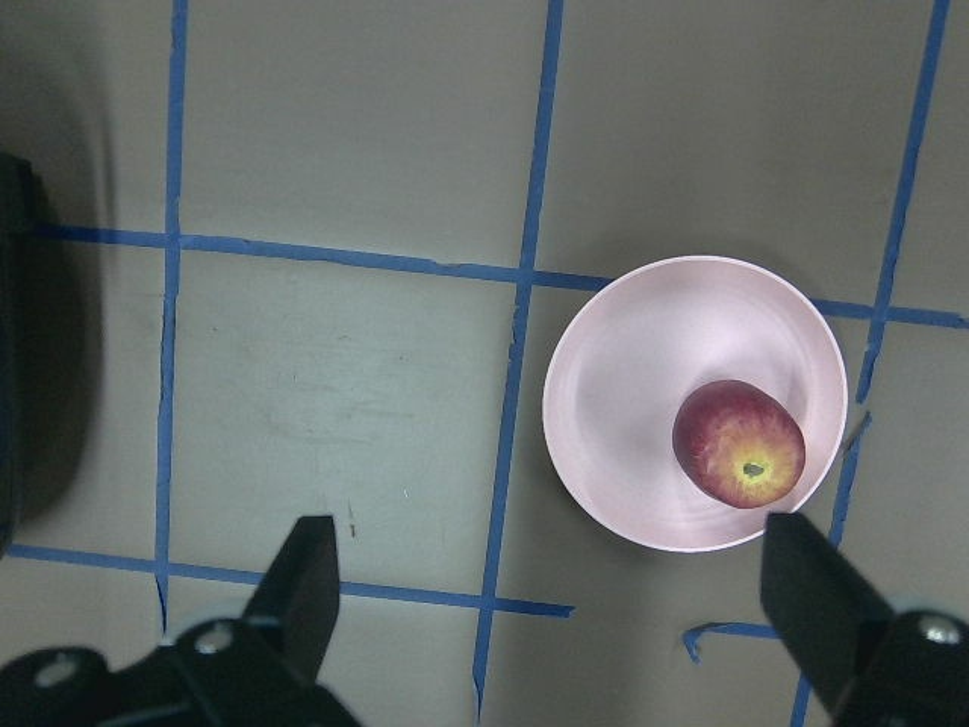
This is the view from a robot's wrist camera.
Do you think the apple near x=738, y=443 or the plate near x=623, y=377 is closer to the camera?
apple
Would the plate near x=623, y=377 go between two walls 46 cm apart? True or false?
True.
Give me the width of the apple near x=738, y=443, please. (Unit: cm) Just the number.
8.2
